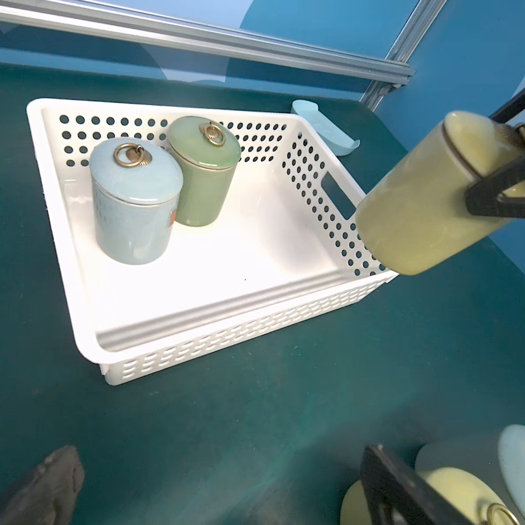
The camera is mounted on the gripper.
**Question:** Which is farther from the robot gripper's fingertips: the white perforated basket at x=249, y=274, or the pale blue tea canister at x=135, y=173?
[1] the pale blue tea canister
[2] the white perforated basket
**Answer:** [2]

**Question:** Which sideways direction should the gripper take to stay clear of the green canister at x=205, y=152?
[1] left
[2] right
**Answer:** [2]

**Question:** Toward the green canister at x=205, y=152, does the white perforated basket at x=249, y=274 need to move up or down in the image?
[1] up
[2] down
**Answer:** [1]

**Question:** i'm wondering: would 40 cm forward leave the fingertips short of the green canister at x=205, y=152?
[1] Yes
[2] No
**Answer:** [2]

